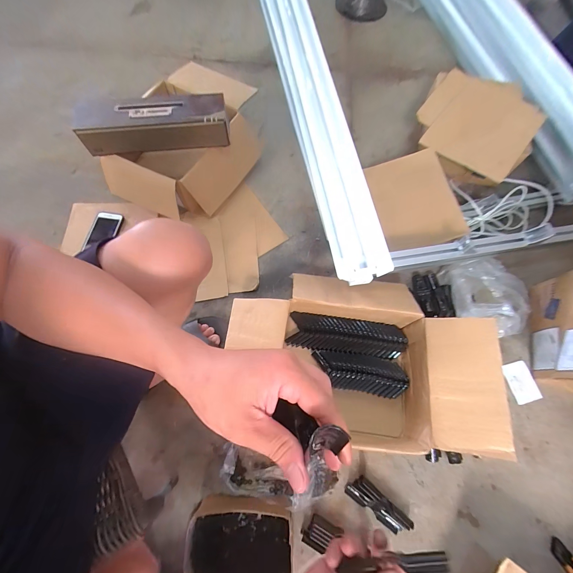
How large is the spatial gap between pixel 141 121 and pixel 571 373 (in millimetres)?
1210

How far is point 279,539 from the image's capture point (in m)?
0.572

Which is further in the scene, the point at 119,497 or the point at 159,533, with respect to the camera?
the point at 159,533

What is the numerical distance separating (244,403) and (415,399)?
60.4cm

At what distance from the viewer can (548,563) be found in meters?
0.600

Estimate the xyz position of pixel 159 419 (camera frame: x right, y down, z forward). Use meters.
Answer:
(-0.311, 0.323, 0.675)

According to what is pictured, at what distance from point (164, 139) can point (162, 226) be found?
1.807ft

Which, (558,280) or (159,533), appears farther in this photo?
(558,280)

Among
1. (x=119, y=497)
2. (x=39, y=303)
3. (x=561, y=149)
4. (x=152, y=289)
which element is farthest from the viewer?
(x=561, y=149)

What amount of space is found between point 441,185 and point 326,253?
446 mm

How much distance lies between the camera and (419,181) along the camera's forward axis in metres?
0.892

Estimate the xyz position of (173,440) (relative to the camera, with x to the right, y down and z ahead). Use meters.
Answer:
(-0.267, 0.364, 0.653)

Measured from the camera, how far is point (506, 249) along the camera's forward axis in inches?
28.72

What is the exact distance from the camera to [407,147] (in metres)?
1.040

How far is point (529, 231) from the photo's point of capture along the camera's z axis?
73.4cm

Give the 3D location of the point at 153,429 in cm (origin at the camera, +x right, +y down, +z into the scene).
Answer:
(-32.0, 34.6, 66.9)

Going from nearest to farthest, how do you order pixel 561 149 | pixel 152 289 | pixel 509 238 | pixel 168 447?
pixel 152 289
pixel 168 447
pixel 509 238
pixel 561 149

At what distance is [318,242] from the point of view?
2.791 ft

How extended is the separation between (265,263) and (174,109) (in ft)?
1.644

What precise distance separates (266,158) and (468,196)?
732 millimetres

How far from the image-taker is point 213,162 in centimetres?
88.1

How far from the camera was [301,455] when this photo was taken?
0.213 metres

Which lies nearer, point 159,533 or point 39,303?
point 39,303
